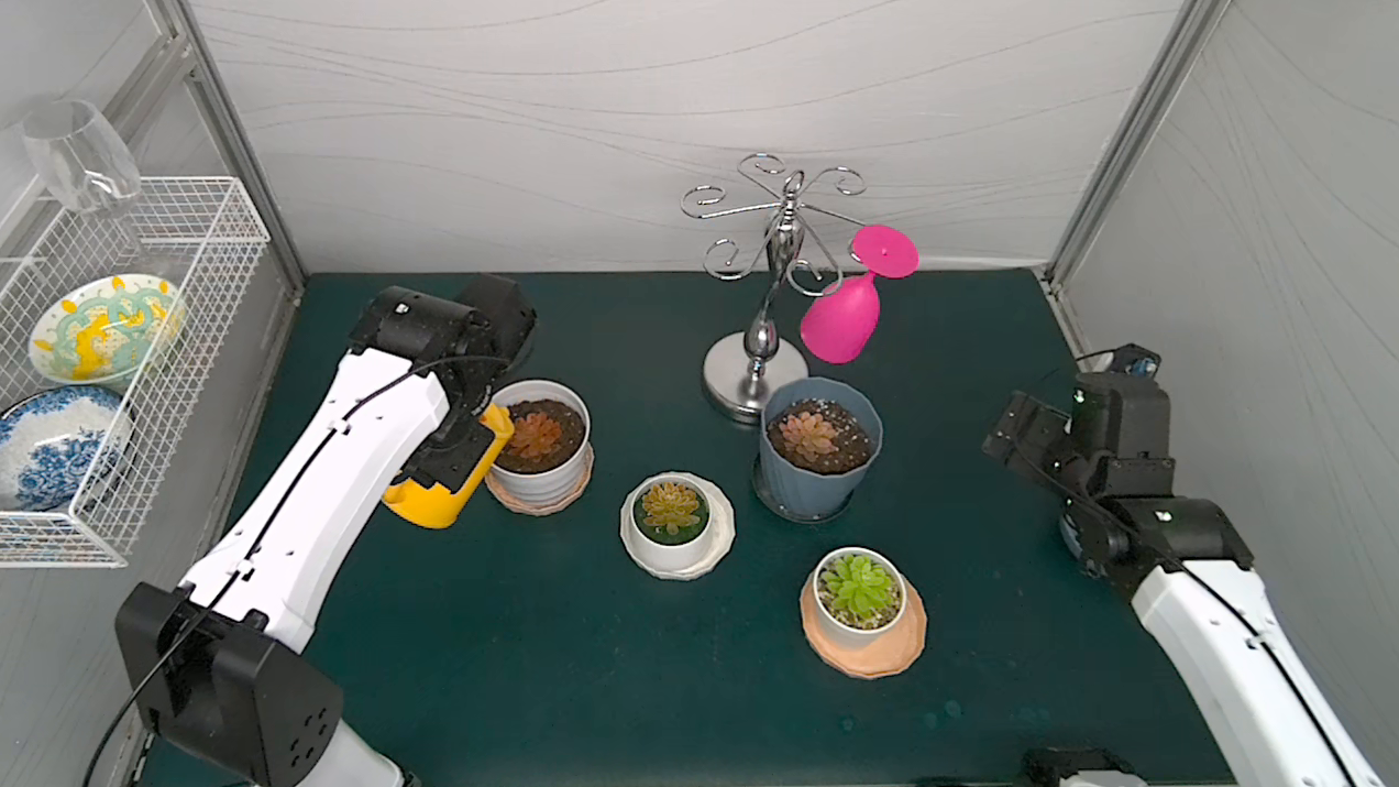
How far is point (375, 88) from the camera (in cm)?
102.5
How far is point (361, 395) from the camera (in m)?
0.504
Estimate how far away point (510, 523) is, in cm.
97.3
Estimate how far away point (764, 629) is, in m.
0.885
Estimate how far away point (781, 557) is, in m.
0.944
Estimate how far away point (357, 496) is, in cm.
48.3
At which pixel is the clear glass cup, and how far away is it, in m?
(65, 138), 0.643 m
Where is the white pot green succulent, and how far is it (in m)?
(859, 594), 0.805 m
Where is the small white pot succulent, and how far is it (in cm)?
(680, 526), 89.6 cm
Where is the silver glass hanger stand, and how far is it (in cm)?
(755, 372), 109.4 cm
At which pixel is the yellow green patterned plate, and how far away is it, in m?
(109, 327), 0.723 m
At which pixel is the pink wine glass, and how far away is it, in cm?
(841, 323), 96.5 cm
